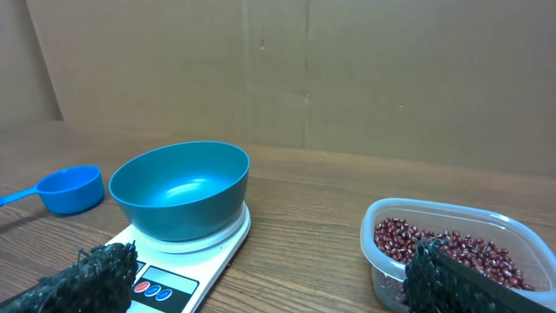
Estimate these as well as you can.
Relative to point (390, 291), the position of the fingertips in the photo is higher.
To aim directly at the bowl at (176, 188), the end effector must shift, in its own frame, down.
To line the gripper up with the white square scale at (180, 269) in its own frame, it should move 105 mm left and 170 mm down.
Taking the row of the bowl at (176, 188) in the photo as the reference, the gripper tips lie below it.
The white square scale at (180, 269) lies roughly 253 mm from the fingertips.
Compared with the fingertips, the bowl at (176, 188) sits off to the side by 149 mm left.
